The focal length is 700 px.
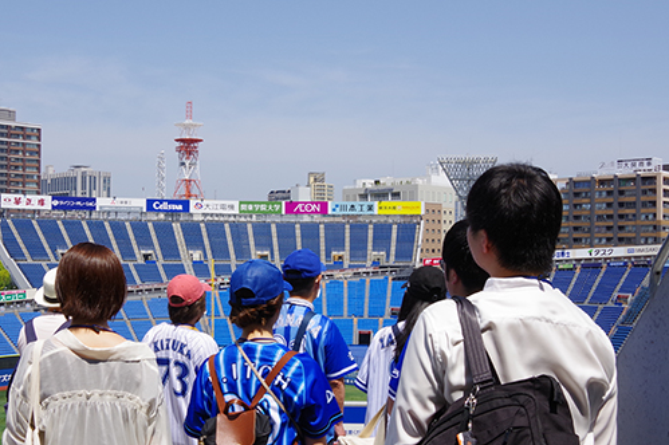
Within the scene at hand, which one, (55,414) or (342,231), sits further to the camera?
(342,231)

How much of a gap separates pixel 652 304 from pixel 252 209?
54.7m

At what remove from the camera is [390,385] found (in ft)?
9.48

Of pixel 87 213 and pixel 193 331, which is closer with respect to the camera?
pixel 193 331

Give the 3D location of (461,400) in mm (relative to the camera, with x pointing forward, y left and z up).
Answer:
(1527, -275, -386)

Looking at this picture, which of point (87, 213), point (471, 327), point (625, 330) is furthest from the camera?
point (87, 213)

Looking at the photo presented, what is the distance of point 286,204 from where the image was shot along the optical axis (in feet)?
188

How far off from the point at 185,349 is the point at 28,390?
1384 millimetres

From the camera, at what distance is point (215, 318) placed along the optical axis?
126ft

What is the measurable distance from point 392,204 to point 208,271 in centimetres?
1672

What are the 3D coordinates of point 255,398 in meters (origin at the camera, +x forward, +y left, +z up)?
(2.42, 0.28, -0.62)

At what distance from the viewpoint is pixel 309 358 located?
2.54 metres

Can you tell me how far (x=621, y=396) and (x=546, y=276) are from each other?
114cm

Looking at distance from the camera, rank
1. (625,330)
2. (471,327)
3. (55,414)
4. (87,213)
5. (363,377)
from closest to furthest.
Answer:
1. (471,327)
2. (55,414)
3. (363,377)
4. (625,330)
5. (87,213)

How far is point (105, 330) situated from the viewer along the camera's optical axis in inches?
92.6

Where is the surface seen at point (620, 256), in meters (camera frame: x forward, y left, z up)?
(49.83, -19.61, -2.42)

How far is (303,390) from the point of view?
8.08 feet

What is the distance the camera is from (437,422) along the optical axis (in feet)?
4.93

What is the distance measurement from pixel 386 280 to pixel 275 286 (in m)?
43.6

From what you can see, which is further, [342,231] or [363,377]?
[342,231]

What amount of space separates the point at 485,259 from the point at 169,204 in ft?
180

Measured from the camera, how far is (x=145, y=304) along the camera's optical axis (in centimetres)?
3811

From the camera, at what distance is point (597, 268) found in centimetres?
4703
